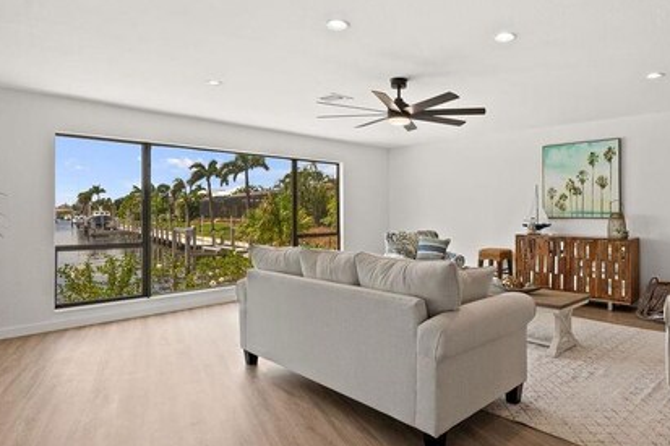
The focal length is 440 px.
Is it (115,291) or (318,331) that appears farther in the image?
(115,291)

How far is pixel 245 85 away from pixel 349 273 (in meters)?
2.38

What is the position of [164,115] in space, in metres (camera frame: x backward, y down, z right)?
(-5.78, -1.32, -2.01)

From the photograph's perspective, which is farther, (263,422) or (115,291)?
(115,291)

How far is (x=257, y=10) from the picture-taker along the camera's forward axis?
8.98 feet

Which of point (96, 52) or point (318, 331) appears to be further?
point (96, 52)

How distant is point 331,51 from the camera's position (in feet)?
10.9

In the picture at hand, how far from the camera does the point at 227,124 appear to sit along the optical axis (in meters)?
6.23

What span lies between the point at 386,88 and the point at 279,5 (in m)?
1.75

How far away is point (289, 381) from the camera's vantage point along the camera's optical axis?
339cm

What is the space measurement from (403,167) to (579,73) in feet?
14.8

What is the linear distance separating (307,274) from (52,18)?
2.27 m

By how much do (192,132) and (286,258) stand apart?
10.6 feet

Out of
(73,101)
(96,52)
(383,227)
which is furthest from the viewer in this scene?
(383,227)

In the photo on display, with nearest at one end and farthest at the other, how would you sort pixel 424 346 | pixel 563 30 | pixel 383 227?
pixel 424 346
pixel 563 30
pixel 383 227

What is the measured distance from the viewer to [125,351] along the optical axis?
171 inches

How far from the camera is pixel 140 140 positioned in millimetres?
5631

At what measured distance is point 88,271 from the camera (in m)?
5.52

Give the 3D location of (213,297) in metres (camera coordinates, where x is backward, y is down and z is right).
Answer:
(-6.29, 0.99, -1.56)

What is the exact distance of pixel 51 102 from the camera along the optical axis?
509 centimetres

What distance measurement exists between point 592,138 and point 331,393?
4704 mm

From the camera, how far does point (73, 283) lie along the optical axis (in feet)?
17.8

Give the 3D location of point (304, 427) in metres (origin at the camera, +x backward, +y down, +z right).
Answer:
(-2.66, 1.18, -0.15)
